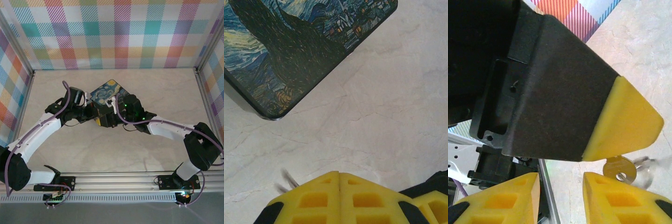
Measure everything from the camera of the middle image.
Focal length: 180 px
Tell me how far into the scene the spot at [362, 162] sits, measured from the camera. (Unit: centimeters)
35.9
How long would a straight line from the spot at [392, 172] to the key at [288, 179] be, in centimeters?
25.9
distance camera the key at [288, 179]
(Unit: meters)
0.265
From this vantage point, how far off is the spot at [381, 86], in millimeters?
379
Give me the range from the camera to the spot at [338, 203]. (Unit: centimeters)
6.1
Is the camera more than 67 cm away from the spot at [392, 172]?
No
